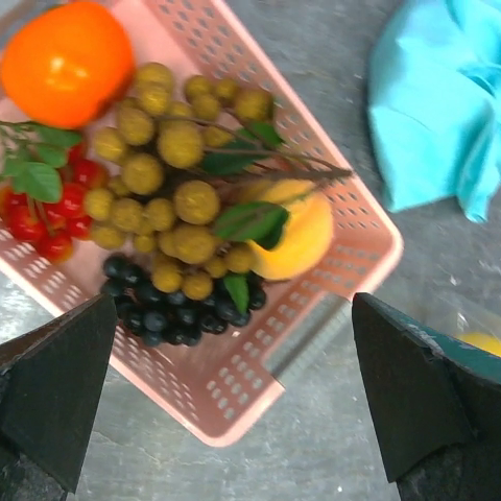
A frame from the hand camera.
(1) Seen from the wrist camera, should the robot steer its gripper left or right to retreat from the orange fruit at x=68, y=63?
Solution: right
(2) Would pulling the orange fruit at x=68, y=63 to the right bring it closer to the centre of the photo?
Solution: yes
(3) Is there more horizontal room between the soft teal cloth at x=457, y=133 and the left edge of the photo than between it and the right edge?
Solution: yes
